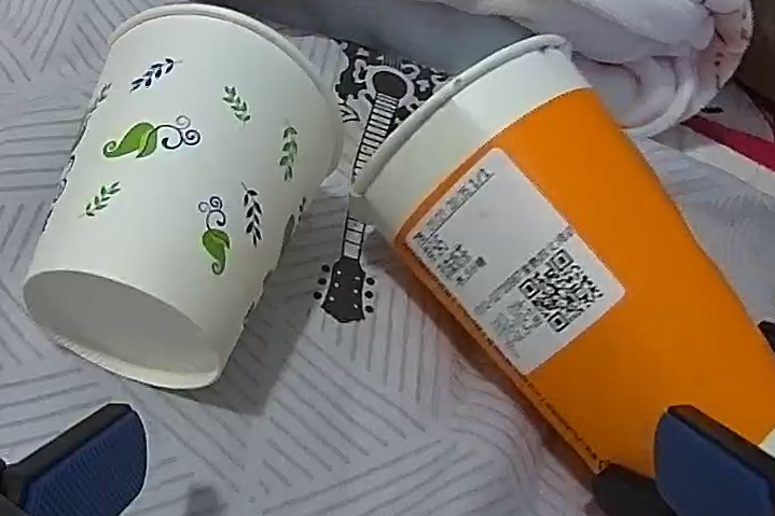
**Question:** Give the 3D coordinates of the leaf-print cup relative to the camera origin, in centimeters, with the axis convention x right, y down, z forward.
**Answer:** (-4.6, -0.7, 17.7)

